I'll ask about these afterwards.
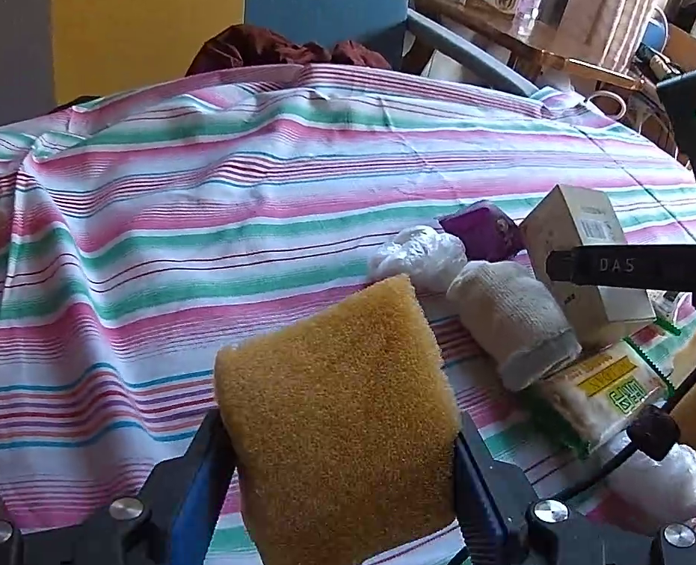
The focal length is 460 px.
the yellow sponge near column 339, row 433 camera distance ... 10.1 cm
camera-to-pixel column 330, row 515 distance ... 9.4 cm
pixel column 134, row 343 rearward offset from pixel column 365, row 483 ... 11.7 cm
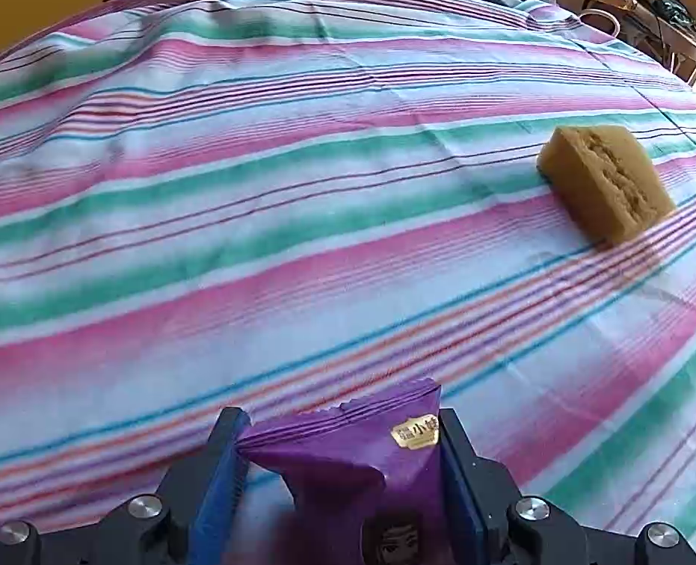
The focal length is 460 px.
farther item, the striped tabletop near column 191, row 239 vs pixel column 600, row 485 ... the striped tabletop near column 191, row 239
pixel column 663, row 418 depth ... 15.3 cm
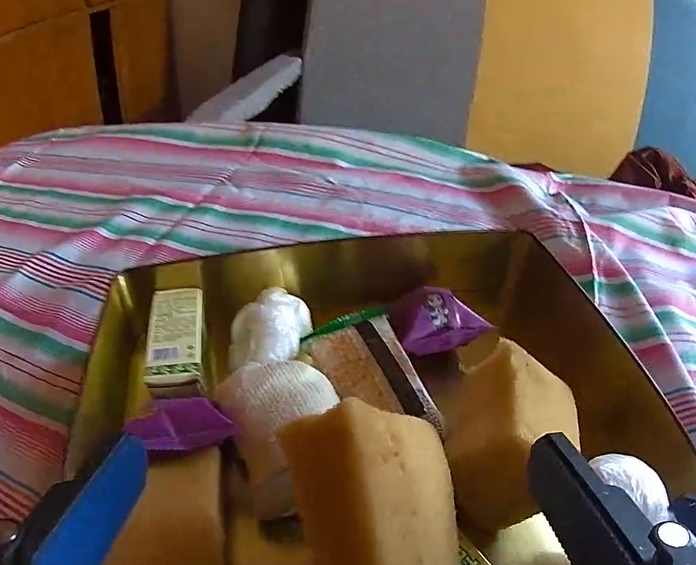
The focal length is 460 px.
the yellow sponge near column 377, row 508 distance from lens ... 11.7 cm
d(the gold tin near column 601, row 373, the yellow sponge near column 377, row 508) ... 18.3 cm
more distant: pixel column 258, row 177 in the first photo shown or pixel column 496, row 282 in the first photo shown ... pixel column 258, row 177 in the first photo shown
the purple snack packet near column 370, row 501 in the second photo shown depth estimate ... 9.3 cm
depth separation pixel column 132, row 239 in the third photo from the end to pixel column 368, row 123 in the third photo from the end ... 16.4 cm
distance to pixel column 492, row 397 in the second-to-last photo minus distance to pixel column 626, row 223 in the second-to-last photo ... -4.8 cm
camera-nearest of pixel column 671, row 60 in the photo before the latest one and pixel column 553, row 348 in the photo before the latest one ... pixel column 553, row 348 in the photo before the latest one
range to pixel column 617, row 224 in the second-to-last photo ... 20.0 cm
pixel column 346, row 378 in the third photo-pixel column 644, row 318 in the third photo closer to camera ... pixel column 346, row 378 in the third photo
